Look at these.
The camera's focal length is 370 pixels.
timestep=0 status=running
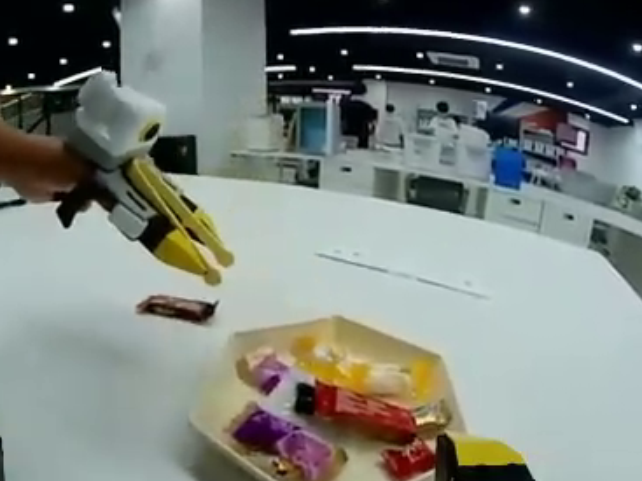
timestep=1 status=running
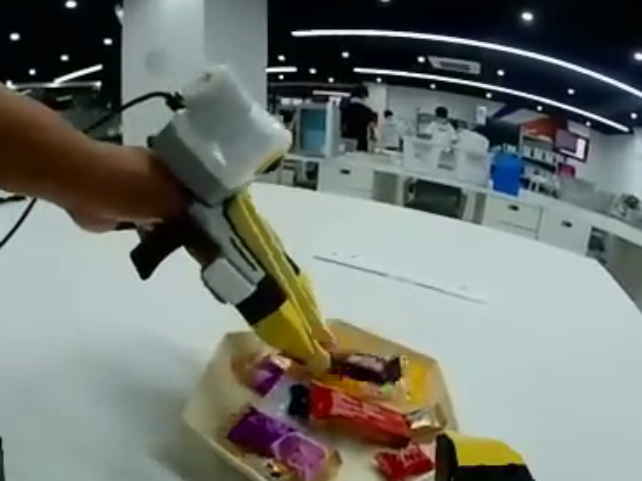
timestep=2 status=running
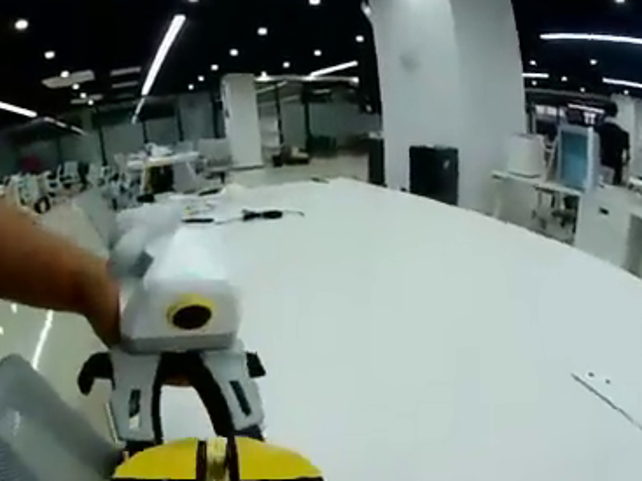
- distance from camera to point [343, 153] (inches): 226
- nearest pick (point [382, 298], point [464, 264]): point [382, 298]
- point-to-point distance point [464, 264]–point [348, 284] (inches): 12
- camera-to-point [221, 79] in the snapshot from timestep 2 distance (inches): 212
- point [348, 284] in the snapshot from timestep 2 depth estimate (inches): 29
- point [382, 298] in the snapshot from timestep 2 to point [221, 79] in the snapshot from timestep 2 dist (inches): 223
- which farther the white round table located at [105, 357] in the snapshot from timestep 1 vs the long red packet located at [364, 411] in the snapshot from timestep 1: white round table
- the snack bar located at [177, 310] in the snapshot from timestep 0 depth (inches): 15
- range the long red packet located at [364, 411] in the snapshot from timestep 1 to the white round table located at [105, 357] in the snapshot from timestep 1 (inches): 10
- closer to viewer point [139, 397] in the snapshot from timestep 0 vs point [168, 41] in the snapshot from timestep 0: point [139, 397] in the snapshot from timestep 0
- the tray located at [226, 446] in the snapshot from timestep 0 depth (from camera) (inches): 8
